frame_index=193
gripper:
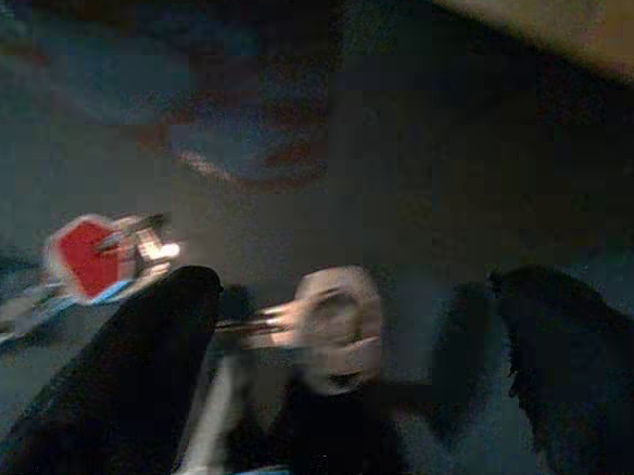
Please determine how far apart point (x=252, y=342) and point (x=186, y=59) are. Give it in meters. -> 0.079 metres
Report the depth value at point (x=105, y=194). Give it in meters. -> 0.117 metres
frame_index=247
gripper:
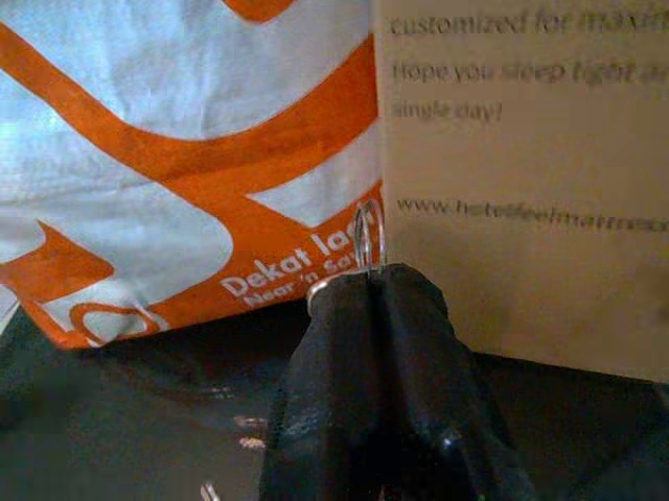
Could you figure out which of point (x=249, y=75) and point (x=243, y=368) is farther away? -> point (x=243, y=368)
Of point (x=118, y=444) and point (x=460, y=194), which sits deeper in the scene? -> point (x=118, y=444)
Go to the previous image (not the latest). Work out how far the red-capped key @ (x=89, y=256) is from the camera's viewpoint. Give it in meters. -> 0.114 metres
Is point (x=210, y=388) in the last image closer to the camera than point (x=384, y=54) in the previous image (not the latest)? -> no
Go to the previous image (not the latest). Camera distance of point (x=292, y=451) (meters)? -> 0.107 metres
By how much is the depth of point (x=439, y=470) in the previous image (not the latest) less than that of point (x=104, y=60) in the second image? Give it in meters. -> 0.054 metres
